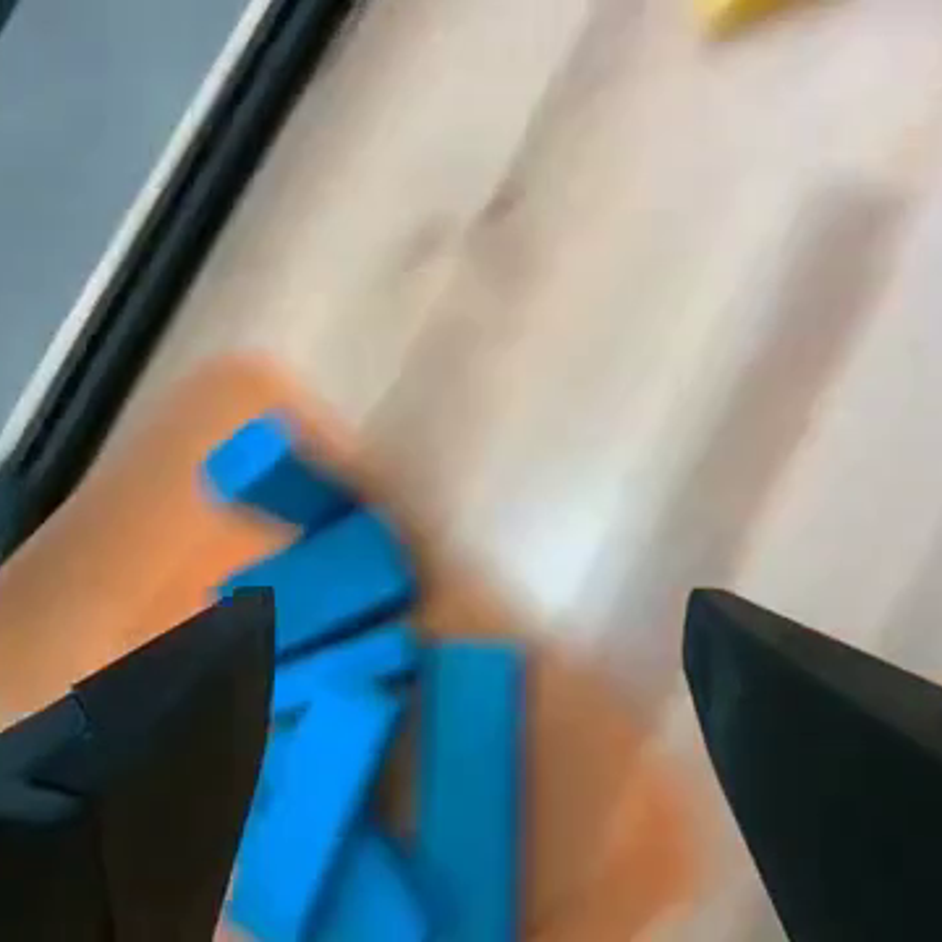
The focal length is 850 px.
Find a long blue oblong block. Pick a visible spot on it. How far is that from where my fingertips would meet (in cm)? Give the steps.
Where the fingertips would meet: pixel (486, 627), depth ~ 11.0 cm
Long blue oblong block: pixel (304, 822), depth ~ 24.2 cm
Ahead = object depth - fingertip depth = 24.2 - 11.0 = 13.2 cm
Right of the fingertips ~ -4.0 cm
Down from the fingertips ~ 7.9 cm
Straight-line distance = sqrt(ahead**2 + right**2 + down**2) = sqrt(13.2**2 + (-4.0)**2 + 7.9**2) = 15.9 cm
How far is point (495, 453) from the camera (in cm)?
28.7
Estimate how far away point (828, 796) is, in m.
0.076
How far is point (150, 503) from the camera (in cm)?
31.5
